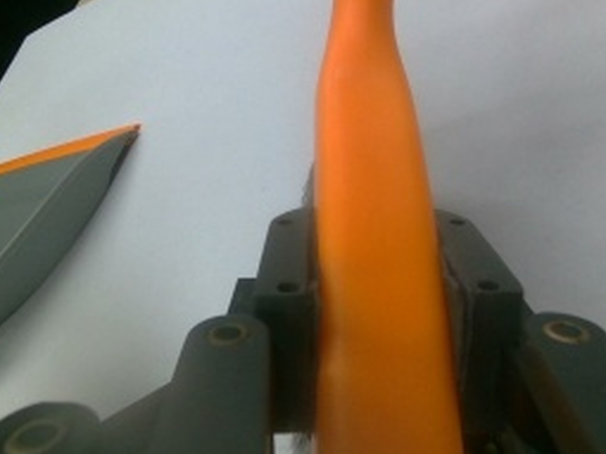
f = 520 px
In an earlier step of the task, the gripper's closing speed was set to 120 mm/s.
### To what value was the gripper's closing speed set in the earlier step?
The gripper's closing speed was set to 120 mm/s.

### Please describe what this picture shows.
A dark grey gripper is holding a smooth orange object above a plain white surface, with a grey and orange item partly visible at the left.

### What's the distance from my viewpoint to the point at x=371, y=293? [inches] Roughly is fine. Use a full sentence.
The distance from the camera to the point at x=371, y=293 is 3 inches.

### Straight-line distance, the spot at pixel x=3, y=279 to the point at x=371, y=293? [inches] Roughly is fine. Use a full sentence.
From the spot at pixel x=3, y=279 to the point at x=371, y=293 it is 8 inches.

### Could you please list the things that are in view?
In view are a dark grey gripper, a long orange object, a pointed grey item with an orange edge, and a whitish surface.

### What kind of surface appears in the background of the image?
The background is a plain, whitish surface.

